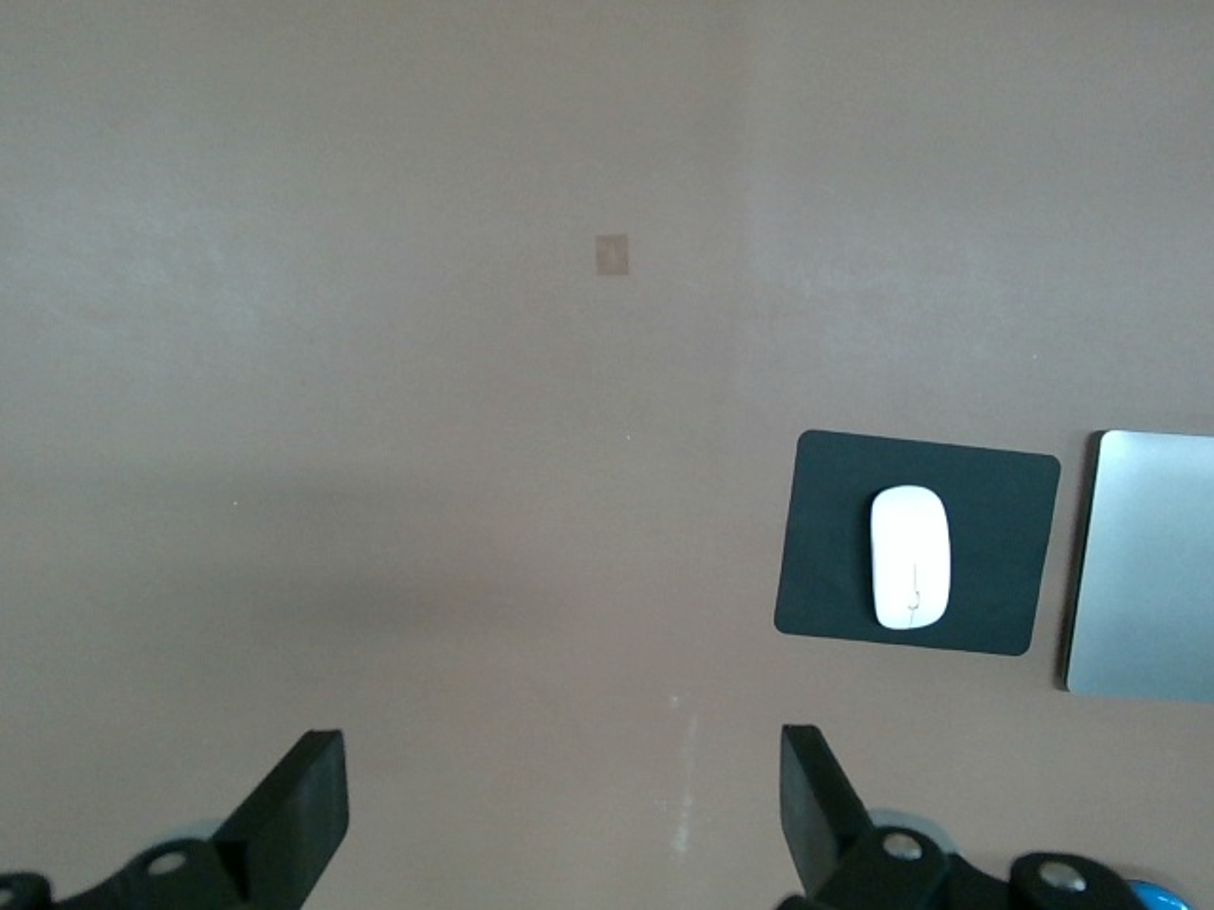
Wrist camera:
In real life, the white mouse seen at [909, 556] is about 0.11 m long.
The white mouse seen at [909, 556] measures 0.06 m across.
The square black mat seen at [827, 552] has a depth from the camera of 0.57 m.
